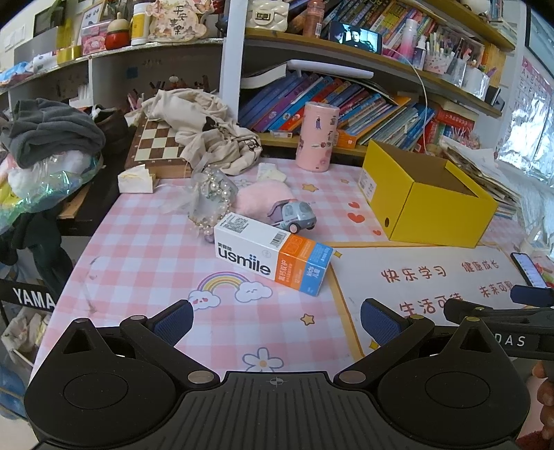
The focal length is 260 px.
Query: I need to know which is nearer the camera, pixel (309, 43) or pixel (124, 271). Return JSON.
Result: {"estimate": "pixel (124, 271)"}
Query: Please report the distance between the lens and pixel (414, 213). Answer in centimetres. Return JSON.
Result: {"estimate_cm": 39.5}
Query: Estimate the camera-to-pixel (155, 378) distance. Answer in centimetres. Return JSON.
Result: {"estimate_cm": 5.5}
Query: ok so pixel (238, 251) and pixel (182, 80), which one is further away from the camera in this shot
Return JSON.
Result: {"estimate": "pixel (182, 80)"}
